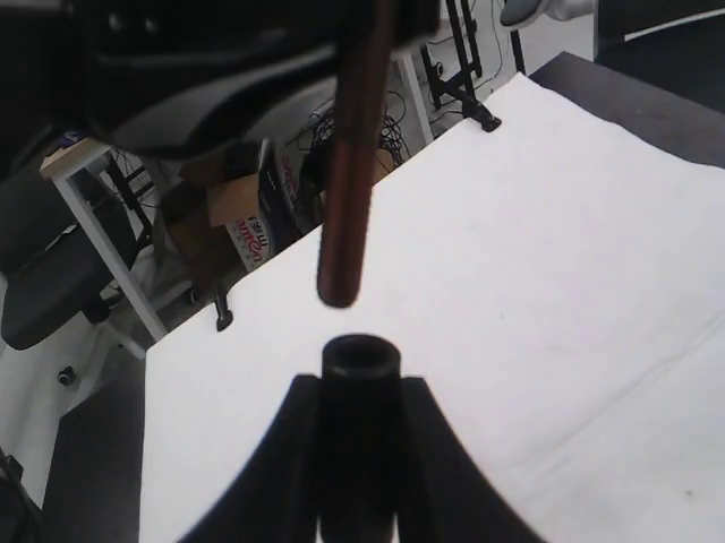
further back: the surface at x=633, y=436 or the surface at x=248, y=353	the surface at x=248, y=353
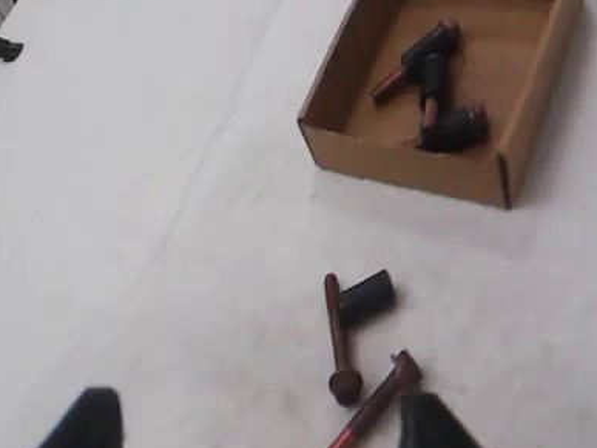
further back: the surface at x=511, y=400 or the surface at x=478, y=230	the surface at x=478, y=230
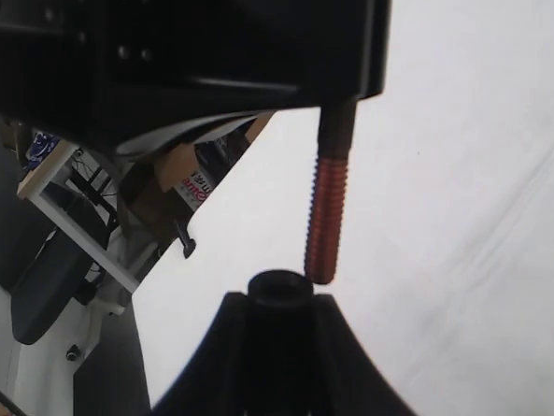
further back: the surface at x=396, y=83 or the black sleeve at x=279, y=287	the surface at x=396, y=83
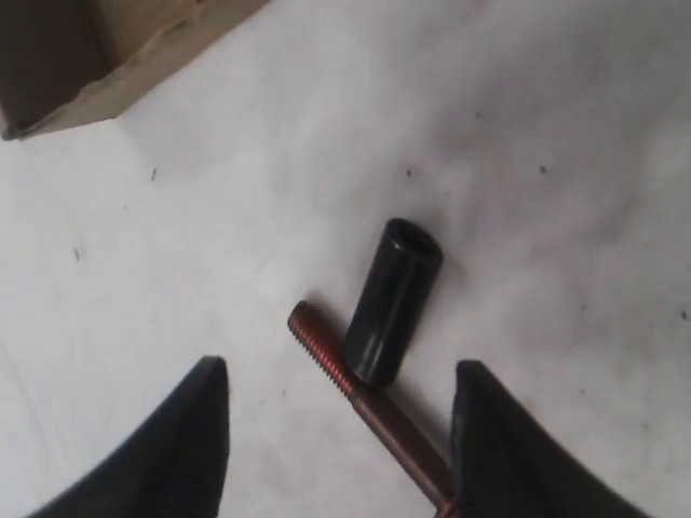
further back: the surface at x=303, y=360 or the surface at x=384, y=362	the surface at x=303, y=360
